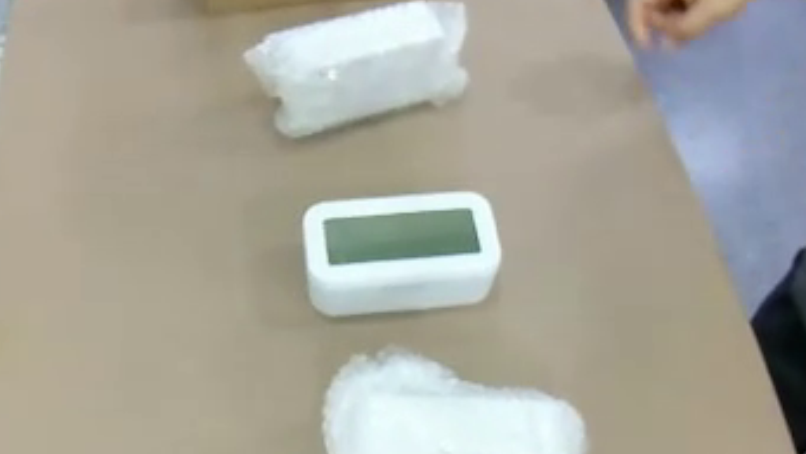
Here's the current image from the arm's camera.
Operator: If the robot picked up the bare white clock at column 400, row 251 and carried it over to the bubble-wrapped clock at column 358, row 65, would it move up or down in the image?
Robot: Up.
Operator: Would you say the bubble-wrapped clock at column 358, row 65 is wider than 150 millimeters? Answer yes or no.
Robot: No.
